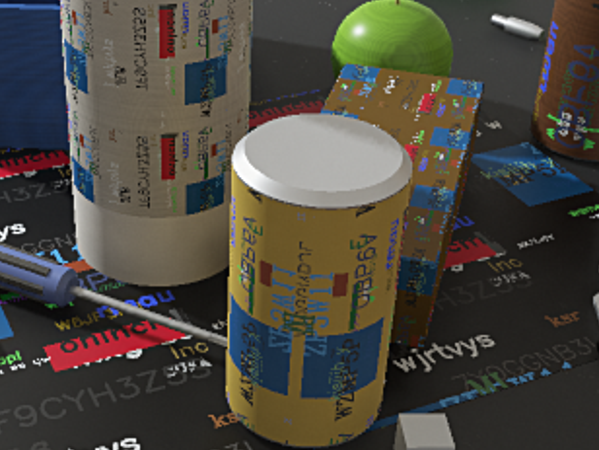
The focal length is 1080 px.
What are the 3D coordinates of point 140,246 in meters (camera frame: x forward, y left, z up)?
(0.512, 0.076, -0.010)

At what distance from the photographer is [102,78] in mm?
468

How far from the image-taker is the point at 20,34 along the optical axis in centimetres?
59.2

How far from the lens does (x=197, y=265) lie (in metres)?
0.525

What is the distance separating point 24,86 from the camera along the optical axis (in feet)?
1.999

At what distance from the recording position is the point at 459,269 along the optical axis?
55.2cm

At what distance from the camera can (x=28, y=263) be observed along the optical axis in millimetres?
499

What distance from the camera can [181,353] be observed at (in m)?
0.483

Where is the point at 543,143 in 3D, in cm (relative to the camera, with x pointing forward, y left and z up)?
(65.8, -14.4, 4.9)

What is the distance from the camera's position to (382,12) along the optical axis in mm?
656

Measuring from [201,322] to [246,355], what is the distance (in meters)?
0.085

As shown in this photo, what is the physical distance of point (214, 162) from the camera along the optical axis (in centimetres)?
49.9

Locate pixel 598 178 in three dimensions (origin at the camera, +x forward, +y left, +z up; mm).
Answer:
(638, -171, 27)
